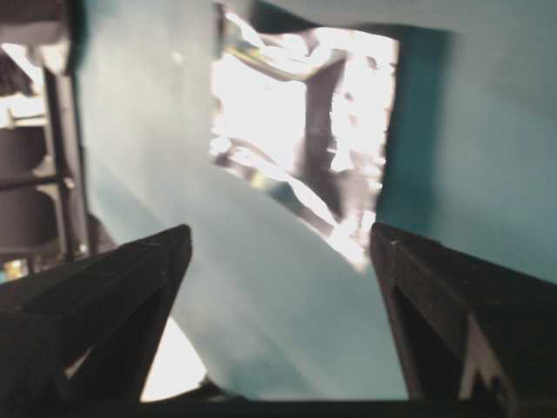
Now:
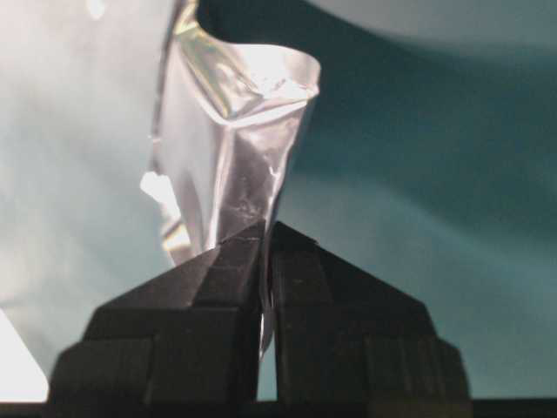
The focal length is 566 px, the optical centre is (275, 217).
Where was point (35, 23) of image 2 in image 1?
[149, 82]
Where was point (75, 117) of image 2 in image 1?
[176, 136]
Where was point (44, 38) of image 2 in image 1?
[155, 90]
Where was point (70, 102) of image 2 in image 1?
[172, 127]
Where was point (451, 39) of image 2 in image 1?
[327, 17]
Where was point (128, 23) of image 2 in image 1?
[193, 64]
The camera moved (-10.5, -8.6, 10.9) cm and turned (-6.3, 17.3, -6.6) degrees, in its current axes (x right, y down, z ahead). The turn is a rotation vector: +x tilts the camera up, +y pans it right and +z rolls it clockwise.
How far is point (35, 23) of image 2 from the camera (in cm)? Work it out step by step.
Match in image 1: (149, 82)
Lens distortion: small
With the camera's turn undone = (149, 82) rotated by (6.3, -17.3, 6.6) degrees = (-34, -34)
Parallax in x = -34 - 35 = -69 px
Pixels from centre = -34 - 275 = -309 px
Depth = (focal length * move right - pixels from centre * move ahead) / parallax = (566 * (-10.5) - (-309) * 10.9) / (-69) = (-5943 - (-3368.1)) / (-69) = -2574.9 / (-69) = 37.3 cm
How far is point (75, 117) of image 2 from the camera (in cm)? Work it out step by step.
Match in image 1: (176, 136)
Lens distortion: small
With the camera's turn undone = (176, 136) rotated by (6.3, -17.3, 6.6) degrees = (-5, 35)
Parallax in y = 35 - 117 = -82 px
Pixels from centre = 35 - 217 = -182 px
Depth = (focal length * move down - pixels from centre * move ahead) / parallax = (566 * (-8.6) - (-182) * 10.9) / (-82) = (-4867.6 - (-1983.8)) / (-82) = -2883.8 / (-82) = 35.2 cm
